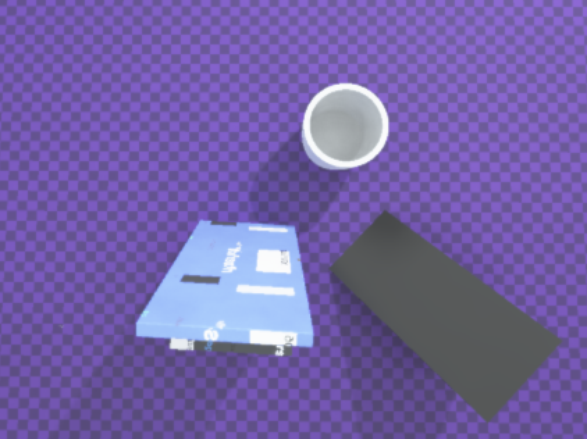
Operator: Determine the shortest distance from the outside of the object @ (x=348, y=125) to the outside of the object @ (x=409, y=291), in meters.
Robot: 0.047m
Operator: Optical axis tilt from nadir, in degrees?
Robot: 4 degrees
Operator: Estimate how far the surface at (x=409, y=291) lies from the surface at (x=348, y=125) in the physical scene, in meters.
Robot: 0.139m
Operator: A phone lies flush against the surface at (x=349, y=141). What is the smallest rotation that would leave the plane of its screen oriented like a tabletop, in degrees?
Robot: 0 degrees
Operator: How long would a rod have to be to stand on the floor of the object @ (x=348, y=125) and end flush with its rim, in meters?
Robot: 0.052m
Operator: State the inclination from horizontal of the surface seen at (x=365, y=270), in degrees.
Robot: 38 degrees
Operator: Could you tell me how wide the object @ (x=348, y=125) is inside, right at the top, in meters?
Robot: 0.052m
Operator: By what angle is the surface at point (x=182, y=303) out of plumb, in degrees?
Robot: 14 degrees
